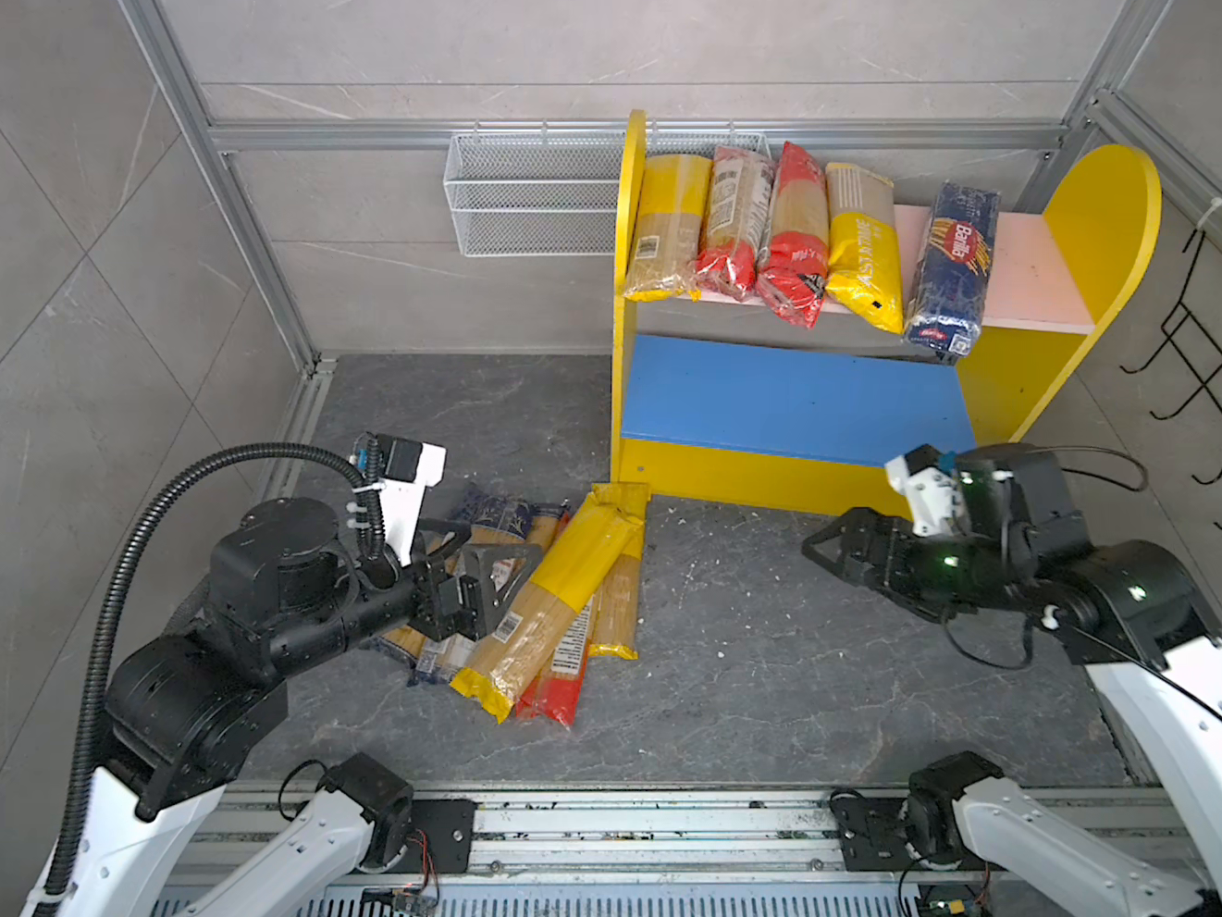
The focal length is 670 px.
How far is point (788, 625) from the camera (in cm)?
91.4
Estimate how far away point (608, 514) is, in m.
0.94
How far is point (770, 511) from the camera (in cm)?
101.8
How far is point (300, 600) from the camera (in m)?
0.41
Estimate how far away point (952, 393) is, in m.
0.99
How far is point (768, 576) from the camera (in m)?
0.96
